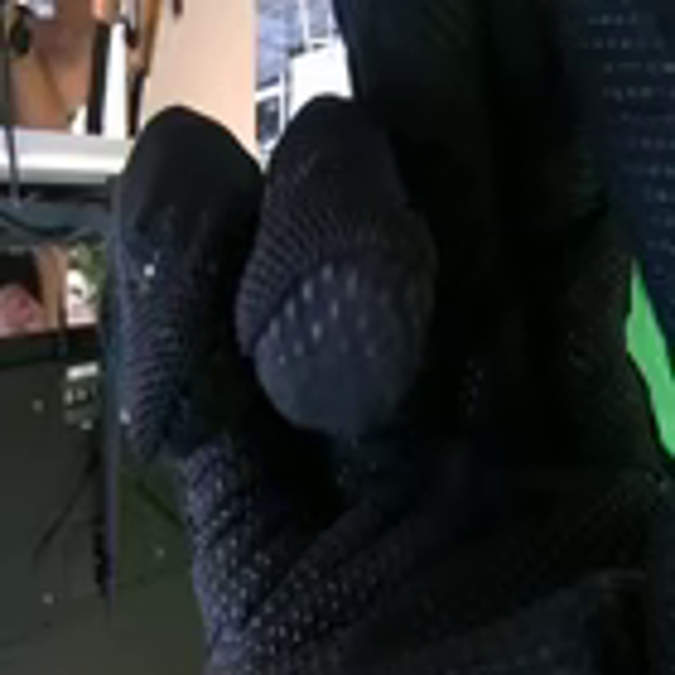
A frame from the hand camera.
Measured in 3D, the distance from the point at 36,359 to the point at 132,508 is 0.12 meters.
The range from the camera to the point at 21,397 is 0.55 meters.
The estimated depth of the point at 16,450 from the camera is 0.55 meters.
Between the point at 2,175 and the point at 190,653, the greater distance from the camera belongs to the point at 190,653.
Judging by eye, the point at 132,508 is 0.60 meters from the camera.
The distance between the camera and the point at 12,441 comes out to 0.55 meters.
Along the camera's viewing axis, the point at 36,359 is 0.56 meters out.
